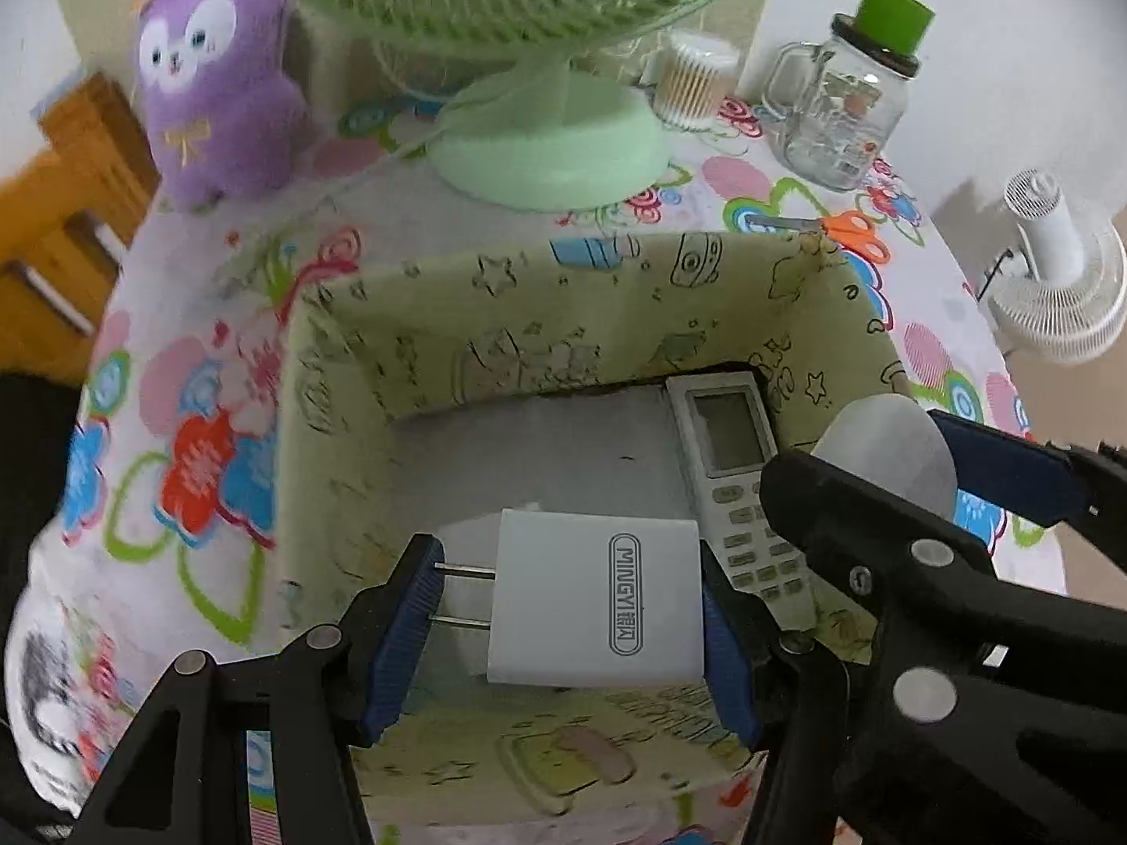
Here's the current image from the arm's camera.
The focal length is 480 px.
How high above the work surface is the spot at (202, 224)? 0.0cm
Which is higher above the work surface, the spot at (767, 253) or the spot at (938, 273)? The spot at (767, 253)
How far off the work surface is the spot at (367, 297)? 9.3cm
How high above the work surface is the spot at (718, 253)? 9.7cm
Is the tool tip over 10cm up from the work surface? No
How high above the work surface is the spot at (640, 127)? 1.9cm
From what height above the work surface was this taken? 20.9cm
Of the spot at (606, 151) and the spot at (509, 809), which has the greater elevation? The spot at (509, 809)
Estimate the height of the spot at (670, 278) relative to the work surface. 8.8cm
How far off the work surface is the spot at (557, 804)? 9.9cm
